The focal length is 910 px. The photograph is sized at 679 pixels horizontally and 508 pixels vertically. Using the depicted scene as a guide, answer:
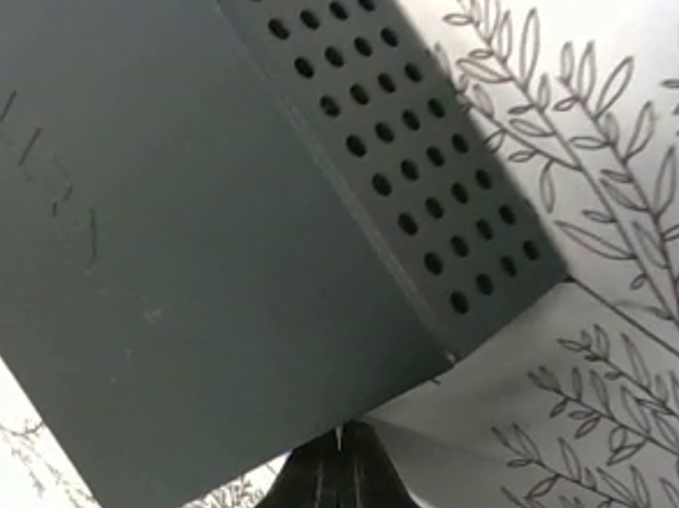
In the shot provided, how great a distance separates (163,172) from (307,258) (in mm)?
24

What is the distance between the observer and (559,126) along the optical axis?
10.5 centimetres

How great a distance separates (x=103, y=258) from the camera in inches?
5.42

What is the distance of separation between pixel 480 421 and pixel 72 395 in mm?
78

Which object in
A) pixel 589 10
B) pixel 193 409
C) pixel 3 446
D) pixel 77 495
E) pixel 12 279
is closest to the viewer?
pixel 589 10

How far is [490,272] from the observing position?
0.346 ft

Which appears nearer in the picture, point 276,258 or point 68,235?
point 276,258

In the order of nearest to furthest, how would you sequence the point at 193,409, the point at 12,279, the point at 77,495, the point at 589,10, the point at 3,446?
the point at 589,10 → the point at 193,409 → the point at 12,279 → the point at 77,495 → the point at 3,446

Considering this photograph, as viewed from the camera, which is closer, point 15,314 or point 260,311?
point 260,311

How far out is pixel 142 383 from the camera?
147 millimetres

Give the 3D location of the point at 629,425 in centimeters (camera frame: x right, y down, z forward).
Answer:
(3.7, 2.2, 11.5)

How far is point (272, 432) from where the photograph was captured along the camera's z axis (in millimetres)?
129

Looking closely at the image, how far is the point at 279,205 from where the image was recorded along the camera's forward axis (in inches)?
4.25

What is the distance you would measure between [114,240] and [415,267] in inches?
2.06

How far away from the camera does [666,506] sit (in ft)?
0.378

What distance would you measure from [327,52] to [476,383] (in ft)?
0.169

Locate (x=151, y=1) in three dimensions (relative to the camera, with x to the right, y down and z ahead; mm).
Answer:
(-22, -29, 108)

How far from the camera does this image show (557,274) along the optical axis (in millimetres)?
111

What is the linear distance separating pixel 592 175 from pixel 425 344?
2.7 centimetres

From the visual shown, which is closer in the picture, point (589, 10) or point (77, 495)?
point (589, 10)

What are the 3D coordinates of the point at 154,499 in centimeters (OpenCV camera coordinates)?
(-3.4, 4.5, 16.5)

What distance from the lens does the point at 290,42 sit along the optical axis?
104 millimetres

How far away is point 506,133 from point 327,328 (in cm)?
3.2
